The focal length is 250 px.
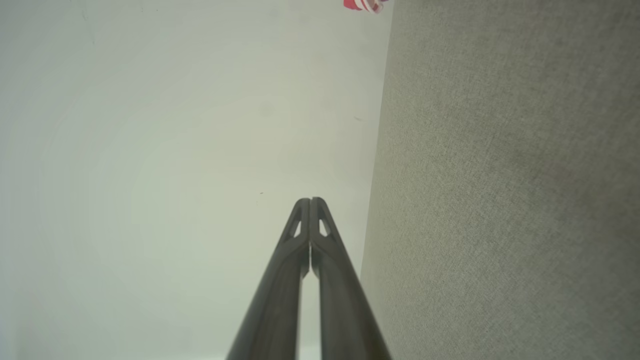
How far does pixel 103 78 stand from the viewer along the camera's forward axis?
398mm

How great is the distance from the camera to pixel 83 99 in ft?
1.32
